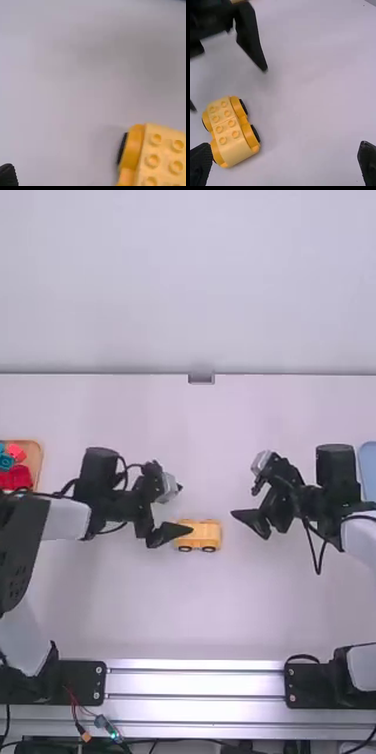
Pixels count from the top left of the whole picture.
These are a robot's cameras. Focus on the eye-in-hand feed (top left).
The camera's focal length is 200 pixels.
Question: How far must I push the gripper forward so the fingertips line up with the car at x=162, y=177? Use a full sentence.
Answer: Along the tool axis, the car at x=162, y=177 sits beyond the tool tip by 26 mm.

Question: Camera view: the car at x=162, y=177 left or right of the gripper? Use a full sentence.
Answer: From the hand's current position, the car at x=162, y=177 is to the right.

